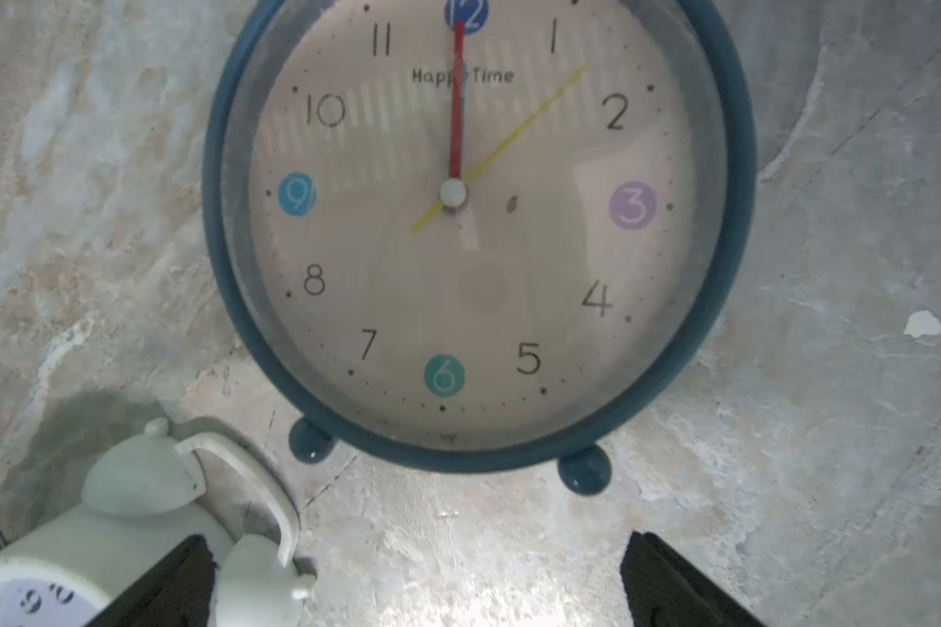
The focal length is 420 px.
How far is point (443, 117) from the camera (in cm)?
12.0
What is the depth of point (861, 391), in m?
0.123
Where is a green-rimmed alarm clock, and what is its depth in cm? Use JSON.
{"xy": [481, 157], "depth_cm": 11.8}
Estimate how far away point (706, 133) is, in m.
0.105
